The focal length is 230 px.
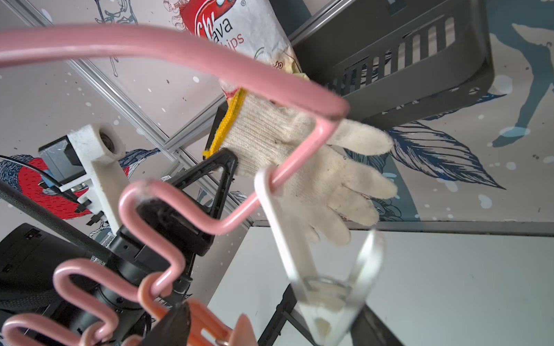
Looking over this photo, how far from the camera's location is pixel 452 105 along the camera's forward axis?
0.199 meters

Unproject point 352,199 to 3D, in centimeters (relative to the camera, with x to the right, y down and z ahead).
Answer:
(8.3, 2.7, 26.1)

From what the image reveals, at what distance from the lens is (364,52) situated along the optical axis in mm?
298

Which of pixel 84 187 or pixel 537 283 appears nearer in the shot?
pixel 84 187

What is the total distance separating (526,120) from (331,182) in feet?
1.012

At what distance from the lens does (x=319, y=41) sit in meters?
0.304

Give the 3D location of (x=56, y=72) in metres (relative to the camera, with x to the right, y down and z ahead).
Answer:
(-0.625, -0.264, 0.633)

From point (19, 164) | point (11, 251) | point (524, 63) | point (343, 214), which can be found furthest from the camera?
point (19, 164)

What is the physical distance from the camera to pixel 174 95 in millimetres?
621

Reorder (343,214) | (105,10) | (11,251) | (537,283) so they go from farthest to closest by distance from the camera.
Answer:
(105,10) > (537,283) > (343,214) > (11,251)

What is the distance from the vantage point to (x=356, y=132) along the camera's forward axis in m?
0.220

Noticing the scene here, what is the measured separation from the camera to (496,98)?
0.333 metres

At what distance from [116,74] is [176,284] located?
70.8 cm

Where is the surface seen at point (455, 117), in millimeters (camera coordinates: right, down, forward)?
(274, -80, 373)

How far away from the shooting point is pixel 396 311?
0.415 meters

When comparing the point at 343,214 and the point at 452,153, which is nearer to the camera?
the point at 343,214

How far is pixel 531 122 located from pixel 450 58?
0.945 feet

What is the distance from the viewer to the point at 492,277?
0.367 metres

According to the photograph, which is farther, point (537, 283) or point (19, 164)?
point (19, 164)

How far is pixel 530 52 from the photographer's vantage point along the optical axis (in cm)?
28.9

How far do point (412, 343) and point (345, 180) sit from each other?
0.309 metres

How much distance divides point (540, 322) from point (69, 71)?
1.099 metres

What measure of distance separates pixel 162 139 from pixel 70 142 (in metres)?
0.653
